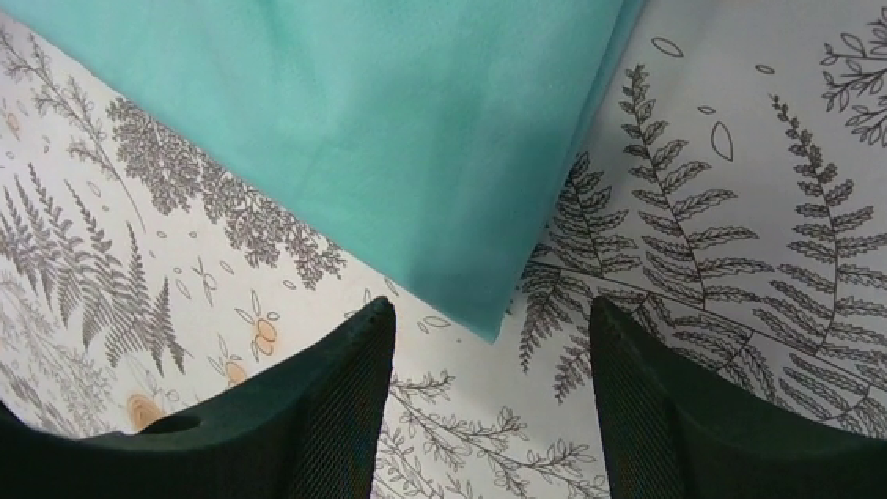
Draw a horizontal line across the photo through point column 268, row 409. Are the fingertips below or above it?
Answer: Above.
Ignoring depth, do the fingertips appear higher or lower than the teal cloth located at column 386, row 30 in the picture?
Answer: Lower.
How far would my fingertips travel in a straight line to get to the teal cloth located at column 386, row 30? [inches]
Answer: 2.7 inches.
